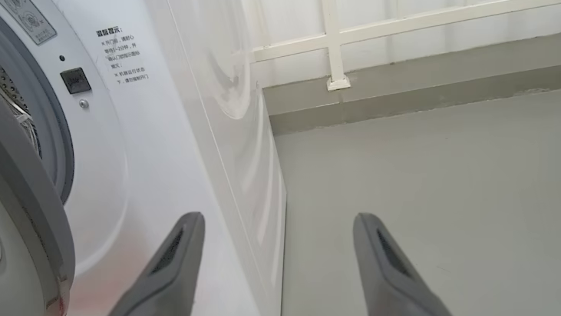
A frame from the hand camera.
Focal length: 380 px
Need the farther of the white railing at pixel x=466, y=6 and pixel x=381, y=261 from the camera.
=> Of the white railing at pixel x=466, y=6 and pixel x=381, y=261, the one with the larger depth is the white railing at pixel x=466, y=6.
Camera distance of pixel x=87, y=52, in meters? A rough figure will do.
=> Looking through the camera, pixel x=87, y=52 is about 0.32 m away.
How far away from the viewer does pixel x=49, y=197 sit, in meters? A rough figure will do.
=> From the lens, pixel x=49, y=197 is about 0.28 m away.
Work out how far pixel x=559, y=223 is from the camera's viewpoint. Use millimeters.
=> The z-distance from the camera to pixel x=559, y=223 is 672 mm.
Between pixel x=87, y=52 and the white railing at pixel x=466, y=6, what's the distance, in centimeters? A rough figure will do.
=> From pixel x=87, y=52 to the white railing at pixel x=466, y=6 it is 112 cm.
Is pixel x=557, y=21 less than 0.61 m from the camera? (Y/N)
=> N
